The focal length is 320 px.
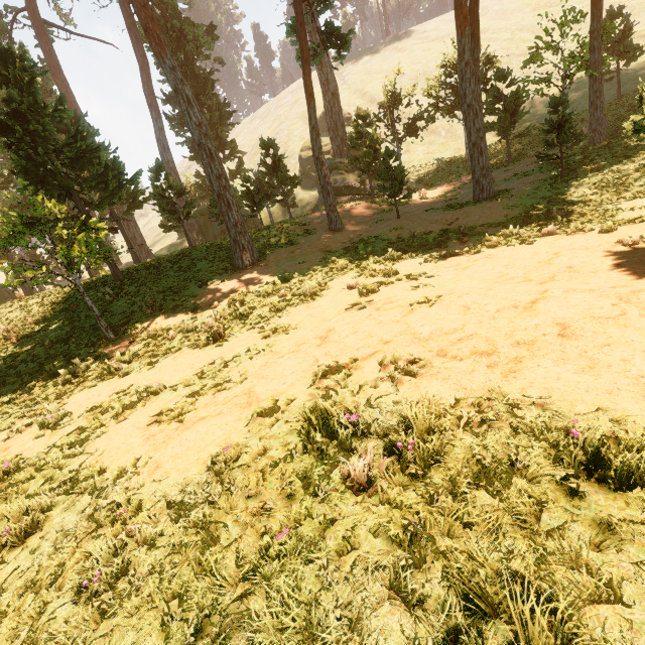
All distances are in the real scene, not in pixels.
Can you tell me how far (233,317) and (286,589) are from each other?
30.1 feet

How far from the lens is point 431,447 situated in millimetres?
2855

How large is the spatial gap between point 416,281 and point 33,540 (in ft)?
30.1

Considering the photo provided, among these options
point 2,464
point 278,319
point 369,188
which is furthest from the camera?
point 369,188

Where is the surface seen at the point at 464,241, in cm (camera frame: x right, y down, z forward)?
(563, -323, 1283)

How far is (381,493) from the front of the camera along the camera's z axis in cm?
279

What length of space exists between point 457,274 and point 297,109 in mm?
67629

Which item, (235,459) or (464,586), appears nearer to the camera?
(464,586)

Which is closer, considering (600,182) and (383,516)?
(383,516)

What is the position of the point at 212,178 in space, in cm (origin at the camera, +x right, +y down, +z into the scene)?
(-505, -657, 1475)

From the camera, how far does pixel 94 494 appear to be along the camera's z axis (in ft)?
13.5

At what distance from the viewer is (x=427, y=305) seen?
6.71 meters

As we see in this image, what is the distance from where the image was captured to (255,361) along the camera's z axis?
7.00 m

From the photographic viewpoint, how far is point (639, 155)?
48.7ft

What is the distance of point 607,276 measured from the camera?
6691mm

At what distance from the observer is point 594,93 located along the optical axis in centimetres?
1803

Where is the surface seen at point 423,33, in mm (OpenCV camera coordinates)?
(20453, -58307, 65125)

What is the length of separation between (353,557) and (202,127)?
1630 cm

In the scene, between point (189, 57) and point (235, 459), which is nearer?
point (235, 459)

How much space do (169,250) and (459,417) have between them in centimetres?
4503

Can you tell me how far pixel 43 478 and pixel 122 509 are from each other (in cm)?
249

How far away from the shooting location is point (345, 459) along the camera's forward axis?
10.6ft

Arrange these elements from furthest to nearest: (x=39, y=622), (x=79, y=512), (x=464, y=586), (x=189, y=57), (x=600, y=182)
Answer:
(x=189, y=57), (x=600, y=182), (x=79, y=512), (x=39, y=622), (x=464, y=586)
